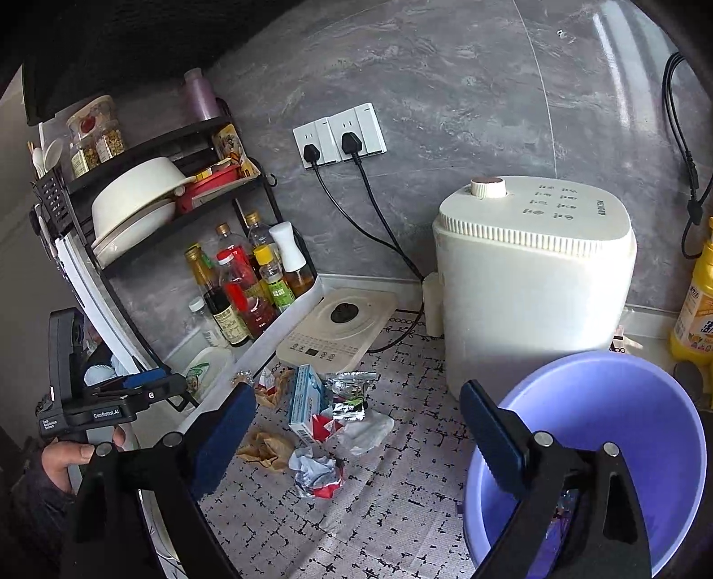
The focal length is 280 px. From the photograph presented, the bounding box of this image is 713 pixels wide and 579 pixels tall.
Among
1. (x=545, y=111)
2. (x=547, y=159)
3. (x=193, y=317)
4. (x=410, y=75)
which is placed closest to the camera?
(x=545, y=111)

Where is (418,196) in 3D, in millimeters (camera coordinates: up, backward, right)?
(152, -424, 101)

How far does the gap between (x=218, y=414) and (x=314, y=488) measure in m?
0.228

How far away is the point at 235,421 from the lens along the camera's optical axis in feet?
0.301

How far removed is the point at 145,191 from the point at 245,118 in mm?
304

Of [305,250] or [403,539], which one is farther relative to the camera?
[305,250]

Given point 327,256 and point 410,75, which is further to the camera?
point 327,256

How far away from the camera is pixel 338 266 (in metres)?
0.616

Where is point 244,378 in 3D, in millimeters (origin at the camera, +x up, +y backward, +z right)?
(-155, -440, -198)

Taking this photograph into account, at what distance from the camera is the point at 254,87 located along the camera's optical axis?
42.9cm

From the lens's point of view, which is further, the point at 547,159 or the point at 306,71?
the point at 306,71

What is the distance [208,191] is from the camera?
427 mm

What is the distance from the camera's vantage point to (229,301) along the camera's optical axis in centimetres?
54.7

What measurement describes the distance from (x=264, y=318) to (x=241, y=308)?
58 mm

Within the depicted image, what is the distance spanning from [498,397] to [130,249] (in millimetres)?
550

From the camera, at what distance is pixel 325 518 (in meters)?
0.236

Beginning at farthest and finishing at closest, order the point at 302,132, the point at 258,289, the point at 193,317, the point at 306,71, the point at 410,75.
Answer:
1. the point at 193,317
2. the point at 258,289
3. the point at 302,132
4. the point at 306,71
5. the point at 410,75

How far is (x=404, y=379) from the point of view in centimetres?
39.8

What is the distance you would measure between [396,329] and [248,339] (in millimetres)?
345

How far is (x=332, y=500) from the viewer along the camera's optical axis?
259mm

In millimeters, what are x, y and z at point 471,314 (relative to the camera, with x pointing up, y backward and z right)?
(-22, -230, 103)

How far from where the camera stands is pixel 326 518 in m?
0.236

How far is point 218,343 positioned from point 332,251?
0.344 m
